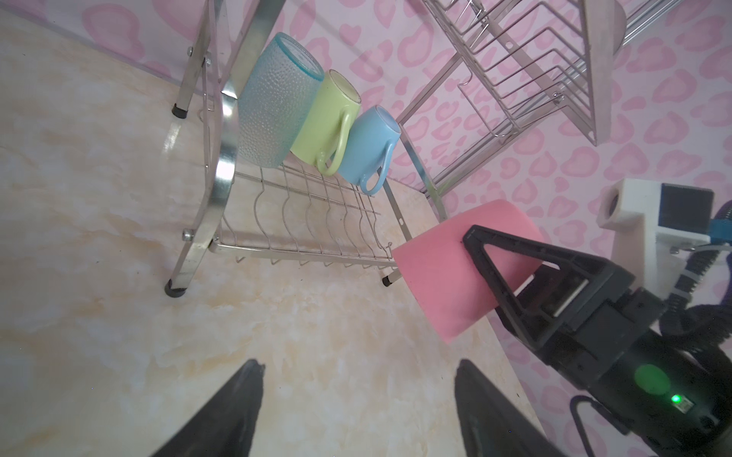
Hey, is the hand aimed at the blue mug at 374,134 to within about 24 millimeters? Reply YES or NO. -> NO
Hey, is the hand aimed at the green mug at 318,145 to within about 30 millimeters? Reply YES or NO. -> NO
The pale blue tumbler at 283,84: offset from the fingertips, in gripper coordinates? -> left 68 millimeters, then up 93 millimeters, then forward 223 millimeters
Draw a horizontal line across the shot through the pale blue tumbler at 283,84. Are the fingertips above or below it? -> below
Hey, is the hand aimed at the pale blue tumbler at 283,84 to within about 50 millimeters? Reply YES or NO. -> NO
